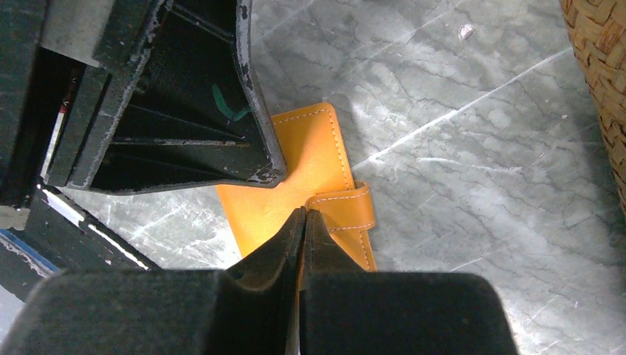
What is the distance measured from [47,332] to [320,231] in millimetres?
86

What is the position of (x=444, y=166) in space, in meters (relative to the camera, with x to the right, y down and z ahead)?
(0.062, -0.005, 0.156)

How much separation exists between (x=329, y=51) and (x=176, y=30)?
8.6 centimetres

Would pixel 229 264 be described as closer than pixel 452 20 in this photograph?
No

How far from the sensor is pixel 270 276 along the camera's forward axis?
0.074m

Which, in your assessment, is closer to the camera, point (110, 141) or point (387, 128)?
point (110, 141)

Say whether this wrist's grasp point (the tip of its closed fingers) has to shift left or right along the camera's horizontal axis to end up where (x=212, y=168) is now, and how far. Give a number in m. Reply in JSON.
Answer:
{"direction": "left", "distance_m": 0.037}

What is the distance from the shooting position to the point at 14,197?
0.234 ft

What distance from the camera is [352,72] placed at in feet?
0.498

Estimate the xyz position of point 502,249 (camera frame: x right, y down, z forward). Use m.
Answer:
(0.094, 0.038, 0.163)

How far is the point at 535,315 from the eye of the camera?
0.171 metres

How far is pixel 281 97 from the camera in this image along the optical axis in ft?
0.537

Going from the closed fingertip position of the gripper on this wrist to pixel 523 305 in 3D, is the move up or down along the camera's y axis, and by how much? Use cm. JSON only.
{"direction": "down", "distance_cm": 5.1}

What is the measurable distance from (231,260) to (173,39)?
0.512ft

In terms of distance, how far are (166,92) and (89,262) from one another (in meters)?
0.214

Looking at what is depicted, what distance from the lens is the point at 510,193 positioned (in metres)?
0.153

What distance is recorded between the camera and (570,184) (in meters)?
0.146

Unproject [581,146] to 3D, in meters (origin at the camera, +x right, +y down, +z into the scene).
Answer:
(0.116, -0.013, 0.140)

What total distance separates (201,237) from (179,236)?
0.66 inches

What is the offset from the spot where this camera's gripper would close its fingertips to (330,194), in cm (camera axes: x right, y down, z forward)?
(1.1, -0.9, 0.9)

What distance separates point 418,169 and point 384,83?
4.5 centimetres

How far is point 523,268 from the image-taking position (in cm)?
16.4

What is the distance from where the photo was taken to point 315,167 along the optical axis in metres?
0.158

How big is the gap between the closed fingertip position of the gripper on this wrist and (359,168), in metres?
0.039

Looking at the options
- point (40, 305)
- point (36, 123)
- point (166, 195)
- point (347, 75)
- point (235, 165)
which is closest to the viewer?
point (40, 305)

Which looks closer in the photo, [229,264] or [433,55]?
[433,55]

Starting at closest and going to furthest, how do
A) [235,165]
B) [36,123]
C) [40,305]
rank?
[40,305]
[36,123]
[235,165]
